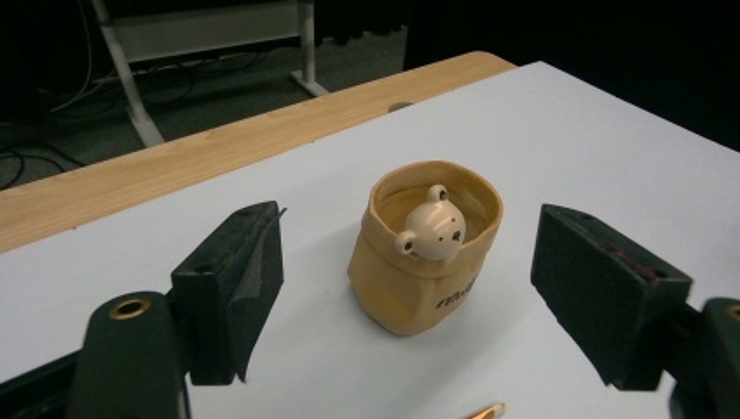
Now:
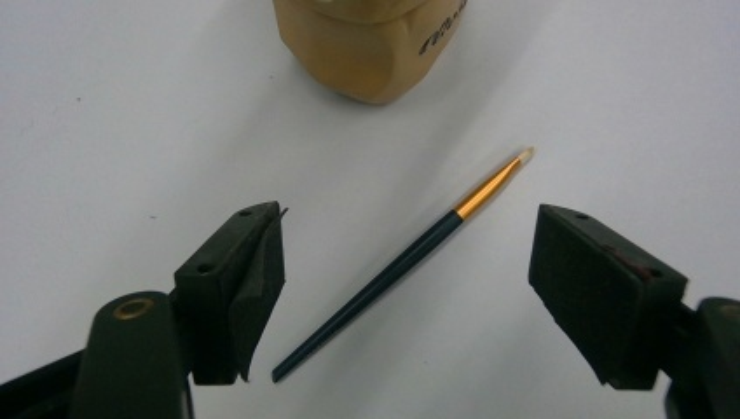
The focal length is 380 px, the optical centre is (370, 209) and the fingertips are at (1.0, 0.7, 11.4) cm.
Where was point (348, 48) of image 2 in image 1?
[394, 286]
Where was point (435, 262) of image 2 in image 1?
out of view
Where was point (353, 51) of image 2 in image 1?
[396, 289]
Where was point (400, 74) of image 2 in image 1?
[421, 315]
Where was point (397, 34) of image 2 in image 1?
[427, 287]
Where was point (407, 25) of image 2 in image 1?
[435, 284]
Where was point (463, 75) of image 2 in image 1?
[460, 337]
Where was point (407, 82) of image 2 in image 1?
[422, 325]
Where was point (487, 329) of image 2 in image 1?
out of view
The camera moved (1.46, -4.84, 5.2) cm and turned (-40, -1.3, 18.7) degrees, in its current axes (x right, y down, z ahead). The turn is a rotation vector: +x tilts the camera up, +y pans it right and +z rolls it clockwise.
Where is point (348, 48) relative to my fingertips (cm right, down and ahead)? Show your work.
Match in image 1: (394, 286)
Lens distortion: small
With the camera's turn undone = (394, 286) rotated by (40, 1.3, -18.7) degrees = (384, -8)
Shift in y = -8 - 48 = -56 px
Pixels from centre = -8 - 209 = -217 px
Depth = (focal length * move down - pixels from centre * move ahead) / shift = (380 * (-4.84) - (-217) * 5.2) / (-56) = (-1839.2 - (-1128.4)) / (-56) = -710.8 / (-56) = 12.7 cm
Right of the camera = (x - centre x) * depth / focal length = (348 - 370) * 12.7 / 380 = -0.7 cm
Down from the camera = (y - centre y) * depth / focal length = (48 - 209) * 12.7 / 380 = -5.4 cm
Offset = (right, down, depth) - fingertips = (-0.7, -5.4, 12.7) - (1.0, 0.7, 11.4) = (-1.7, -6.1, 1.3) cm
If I closed now, would that point be between the fingertips? no
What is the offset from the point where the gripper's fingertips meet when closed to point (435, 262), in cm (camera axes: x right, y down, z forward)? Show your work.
Match in image 1: out of view, so can't triangulate
Estimated depth ≈ 16.6 cm
Right of the camera = (x - centre x) * depth / focal length = (435 - 370) * 16.6 / 380 = 2.8 cm
Down from the camera = (y - centre y) * depth / focal length = (262 - 209) * 16.6 / 380 = 2.3 cm
Offset = (right, down, depth) - fingertips = (2.8, 2.3, 16.6) - (1.0, 0.7, 11.4) = (1.8, 1.6, 5.2) cm
If I closed now, would that point be between the fingertips? no
